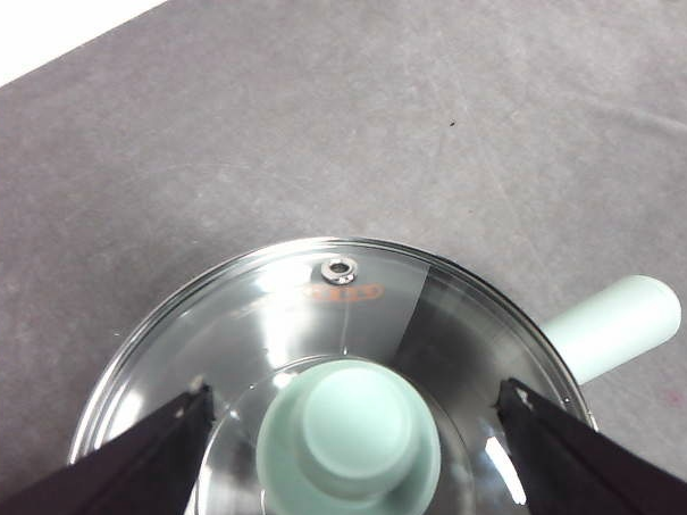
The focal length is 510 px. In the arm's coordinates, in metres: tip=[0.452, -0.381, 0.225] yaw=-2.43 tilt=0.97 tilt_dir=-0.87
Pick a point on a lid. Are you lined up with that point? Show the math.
Lid: at (292, 307)
Going straight down, the gripper lands at: (361, 397)
Gap right in the image ≈ -0.024 m
Gap up in the image ≈ 0.052 m
Image right, in the arm's axes = (cos(yaw), sin(yaw)) = (cos(-2.43), sin(-2.43)) = (-0.757, -0.653)
Image up, in the arm's axes = (-sin(yaw), cos(yaw)) = (0.653, -0.757)
Move = gap right × image right + gap up × image up = -0.024 × (-0.757, -0.653) + 0.052 × (0.653, -0.757) = (0.052, -0.024) m
Target = tip + move = (0.452, -0.381) + (0.052, -0.024) = (0.504, -0.405) m
Length of the move = √(0.052² + (-0.024)²) = 0.057 m
Lined up (within 0.02 m)? 0.057 ≥ 0.02, so no
